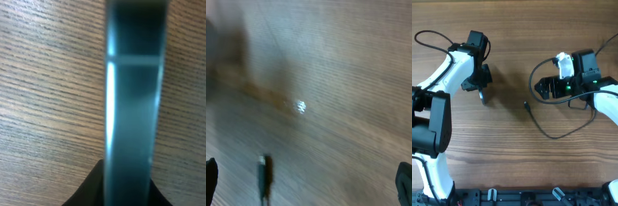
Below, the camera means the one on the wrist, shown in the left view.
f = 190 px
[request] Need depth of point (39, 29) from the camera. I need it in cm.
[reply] It's roughly 9.4 cm from the lens.
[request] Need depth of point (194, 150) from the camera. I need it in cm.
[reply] It's roughly 10.8 cm from the lens.
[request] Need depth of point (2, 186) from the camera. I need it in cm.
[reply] It's roughly 13.2 cm from the lens.
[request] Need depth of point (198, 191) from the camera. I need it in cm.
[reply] It's roughly 11.9 cm from the lens.
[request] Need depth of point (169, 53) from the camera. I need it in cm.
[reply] It's roughly 9.1 cm from the lens.
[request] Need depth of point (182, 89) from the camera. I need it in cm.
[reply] It's roughly 9.6 cm from the lens.
